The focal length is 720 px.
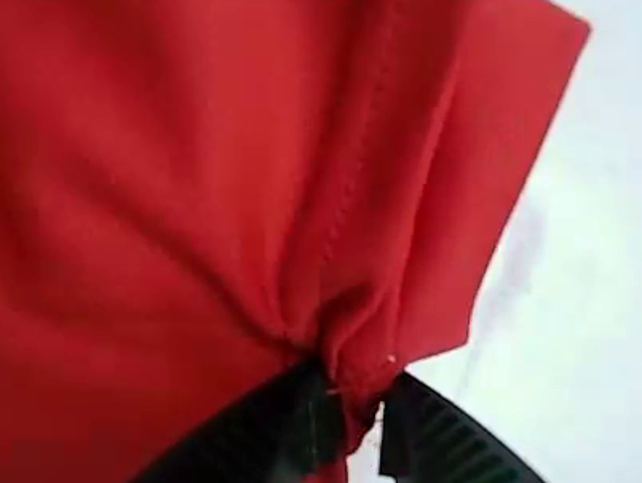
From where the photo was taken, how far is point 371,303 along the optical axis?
134 mm

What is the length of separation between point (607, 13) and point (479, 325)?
0.302ft

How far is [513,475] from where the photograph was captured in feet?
0.324

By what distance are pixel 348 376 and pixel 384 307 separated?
0.048ft

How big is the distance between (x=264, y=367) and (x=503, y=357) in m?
0.083

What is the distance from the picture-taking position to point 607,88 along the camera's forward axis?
0.197 meters

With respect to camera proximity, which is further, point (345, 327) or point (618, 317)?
point (618, 317)

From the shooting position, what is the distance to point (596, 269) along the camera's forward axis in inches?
7.83

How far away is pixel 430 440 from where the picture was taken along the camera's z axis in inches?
4.31

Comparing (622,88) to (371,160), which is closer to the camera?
(371,160)

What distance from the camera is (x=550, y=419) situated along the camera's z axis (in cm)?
19.9

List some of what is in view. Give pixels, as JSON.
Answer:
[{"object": "red shirt", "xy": [133, 143]}]

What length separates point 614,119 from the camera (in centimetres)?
19.7

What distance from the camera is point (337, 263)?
0.136 meters

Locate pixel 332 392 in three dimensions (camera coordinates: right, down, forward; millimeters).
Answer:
(2, 27, 127)

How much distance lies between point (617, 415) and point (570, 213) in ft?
0.201

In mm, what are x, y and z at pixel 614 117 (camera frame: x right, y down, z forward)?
(82, -35, 197)
